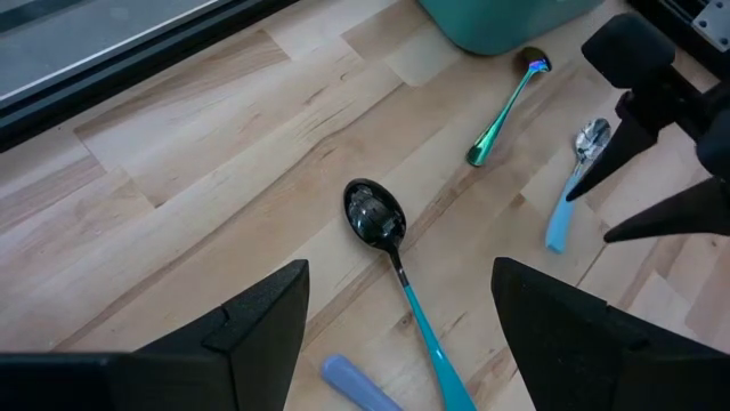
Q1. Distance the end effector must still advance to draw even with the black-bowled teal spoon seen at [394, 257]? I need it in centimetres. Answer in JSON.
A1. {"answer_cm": 14.7}

